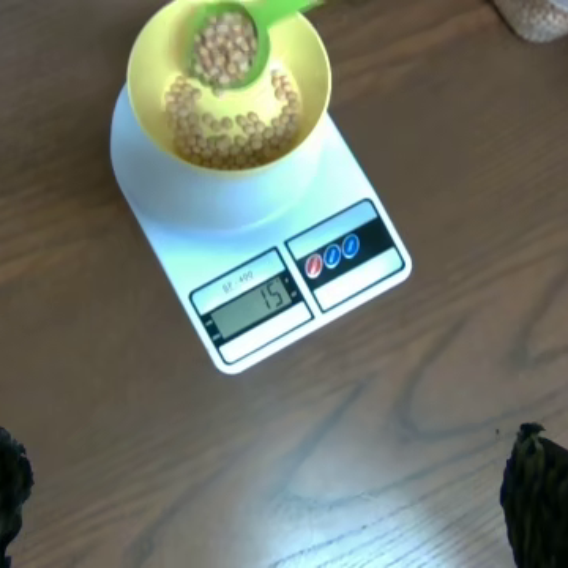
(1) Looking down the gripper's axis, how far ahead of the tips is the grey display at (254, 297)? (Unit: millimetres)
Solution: Roughly 233 millimetres
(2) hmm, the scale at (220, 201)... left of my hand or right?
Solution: Left
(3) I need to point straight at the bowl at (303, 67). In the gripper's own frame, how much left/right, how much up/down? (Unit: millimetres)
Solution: Right 21 millimetres and up 53 millimetres
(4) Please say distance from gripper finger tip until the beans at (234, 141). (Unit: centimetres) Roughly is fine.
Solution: Roughly 27 centimetres
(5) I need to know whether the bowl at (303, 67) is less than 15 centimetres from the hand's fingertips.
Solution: No
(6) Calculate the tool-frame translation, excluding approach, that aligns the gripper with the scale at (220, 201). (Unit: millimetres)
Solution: Left 32 millimetres and down 23 millimetres
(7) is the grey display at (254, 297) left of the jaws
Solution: Yes
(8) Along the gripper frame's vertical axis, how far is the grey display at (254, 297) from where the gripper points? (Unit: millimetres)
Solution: Down 86 millimetres
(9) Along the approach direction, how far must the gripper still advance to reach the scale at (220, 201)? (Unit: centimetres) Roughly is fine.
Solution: Roughly 24 centimetres
